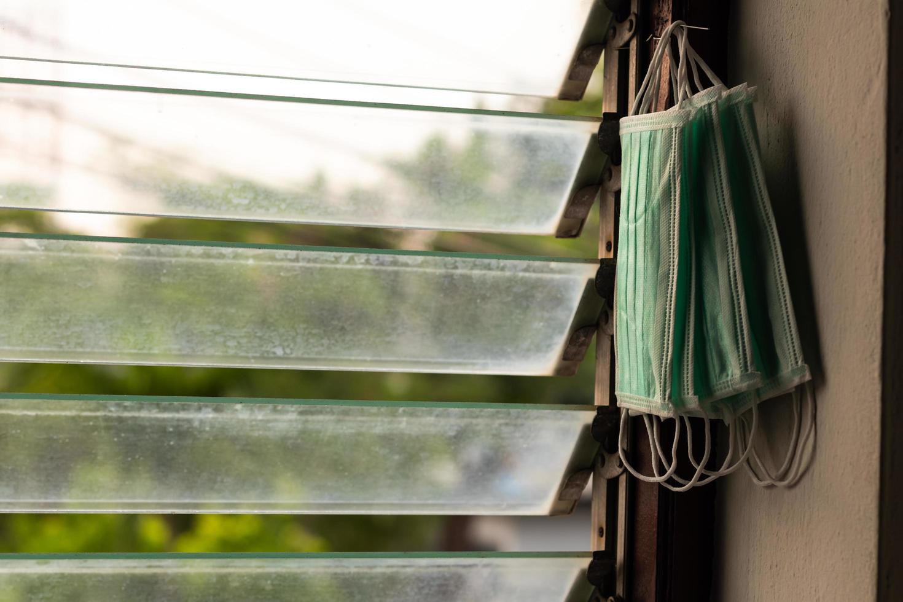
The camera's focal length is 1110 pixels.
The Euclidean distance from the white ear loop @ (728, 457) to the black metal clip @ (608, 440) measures 11.3 cm.
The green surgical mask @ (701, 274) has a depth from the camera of 62.7 cm.
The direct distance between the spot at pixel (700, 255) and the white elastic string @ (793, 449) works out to 11.9 cm.
